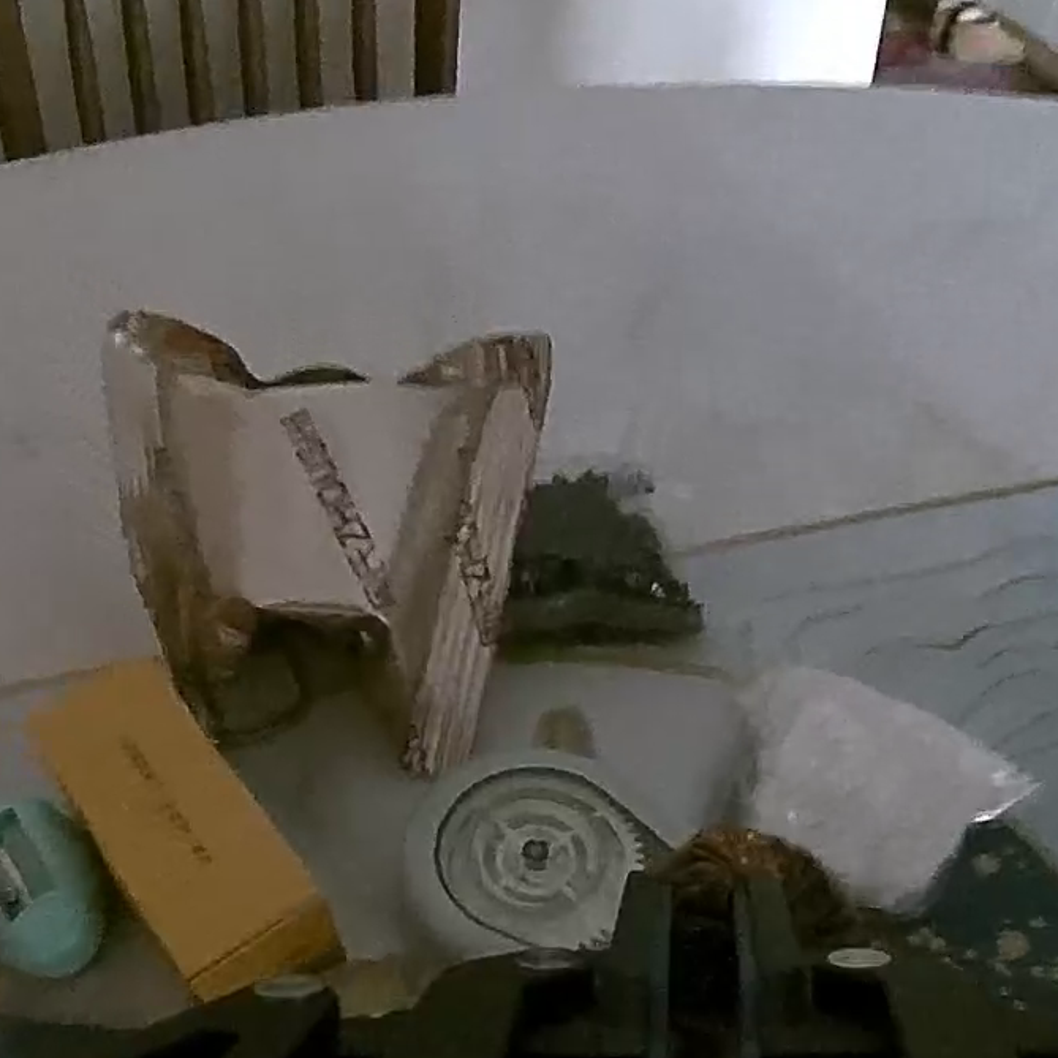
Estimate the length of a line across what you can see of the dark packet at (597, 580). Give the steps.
Real size ≈ 4.2 cm
Endpoints: (589, 470), (603, 646)
Apparent size = √((603 − 589)² + (646 − 470)²) = 177 px
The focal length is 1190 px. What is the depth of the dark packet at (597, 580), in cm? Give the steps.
Depth = focal length × real size / apparent size = 1190 × 4.2 / 177 = 28.2 cm
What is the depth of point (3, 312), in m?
0.345
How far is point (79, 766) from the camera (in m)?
0.200
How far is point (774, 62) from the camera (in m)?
1.239
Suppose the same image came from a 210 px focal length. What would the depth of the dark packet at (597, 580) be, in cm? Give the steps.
Depth = focal length × real size / apparent size = 210 × 4.2 / 177 = 5.0 cm
